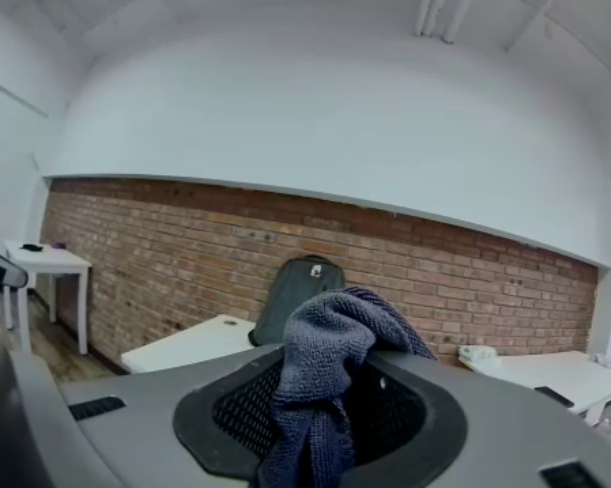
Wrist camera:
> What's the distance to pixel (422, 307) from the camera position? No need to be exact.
89 cm
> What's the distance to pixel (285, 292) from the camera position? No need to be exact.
79 cm
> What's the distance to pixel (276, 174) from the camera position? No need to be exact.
91 cm
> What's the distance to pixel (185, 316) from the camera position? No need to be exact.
105 cm
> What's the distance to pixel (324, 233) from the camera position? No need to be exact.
100 cm
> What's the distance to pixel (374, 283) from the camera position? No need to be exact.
94 cm
